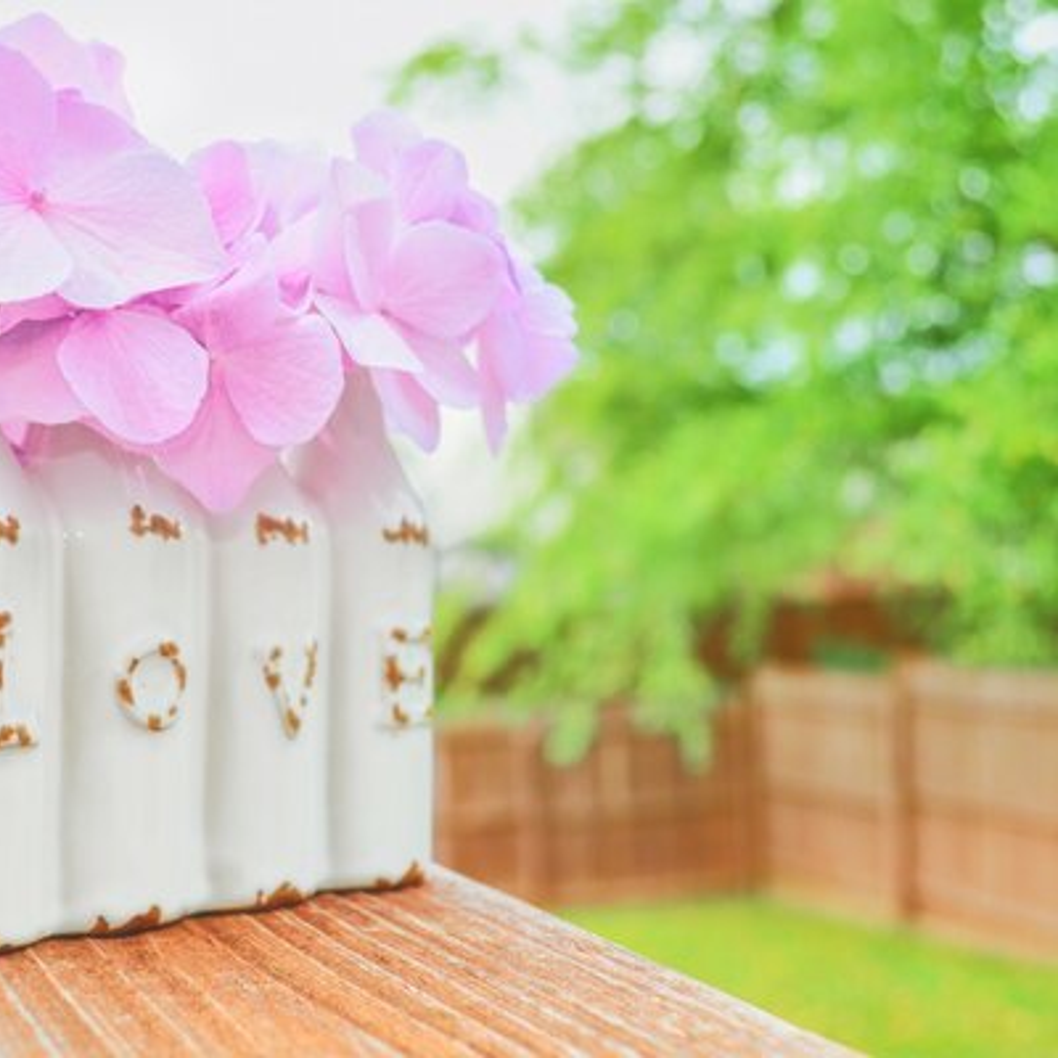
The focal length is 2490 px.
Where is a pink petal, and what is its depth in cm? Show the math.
Pixel: (130, 228)
Endpoints: (43, 215), (218, 242)
Apparent span = sqrt((218 - 43)**2 + (242 - 215)**2) = 177 px
Physical span ~ 3.1 cm
Depth = focal length * physical span / apparent span = 2490 * 3.1 / 177 = 43.6 cm
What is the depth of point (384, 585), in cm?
49.0
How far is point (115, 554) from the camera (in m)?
0.45
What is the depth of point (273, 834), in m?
0.47
